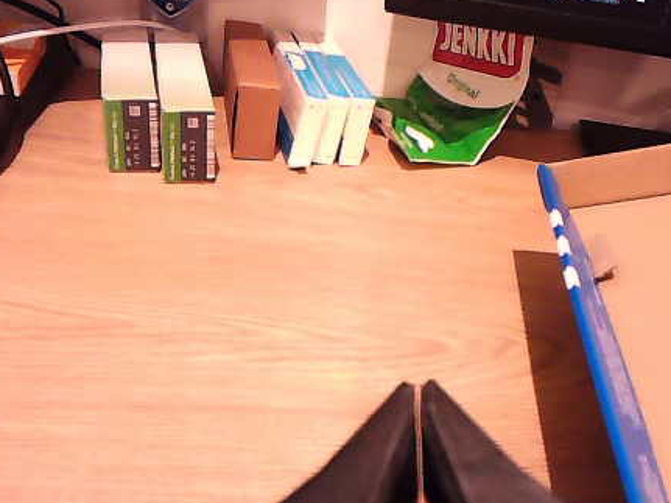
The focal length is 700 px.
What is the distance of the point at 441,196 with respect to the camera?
48.8cm

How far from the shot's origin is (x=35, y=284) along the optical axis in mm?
364

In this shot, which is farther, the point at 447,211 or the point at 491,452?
the point at 447,211

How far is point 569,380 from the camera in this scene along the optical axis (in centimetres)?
33.6

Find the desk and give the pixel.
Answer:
(195, 316)

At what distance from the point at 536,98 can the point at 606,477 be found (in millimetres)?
406

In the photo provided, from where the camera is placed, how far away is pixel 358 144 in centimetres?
51.0

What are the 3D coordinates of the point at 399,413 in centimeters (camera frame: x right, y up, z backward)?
(1.0, -2.7, -11.4)

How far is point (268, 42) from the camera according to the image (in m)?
0.60

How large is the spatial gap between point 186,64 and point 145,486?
326 mm

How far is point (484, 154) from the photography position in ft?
1.83

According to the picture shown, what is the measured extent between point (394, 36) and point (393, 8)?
11.5 centimetres

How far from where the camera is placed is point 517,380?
33.3 cm

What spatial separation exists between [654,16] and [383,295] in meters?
0.27

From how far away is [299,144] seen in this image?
496 millimetres

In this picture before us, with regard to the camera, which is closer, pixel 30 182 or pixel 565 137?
pixel 30 182

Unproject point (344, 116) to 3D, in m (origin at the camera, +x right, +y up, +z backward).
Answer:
(0.007, 0.095, -0.496)

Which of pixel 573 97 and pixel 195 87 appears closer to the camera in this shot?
pixel 195 87
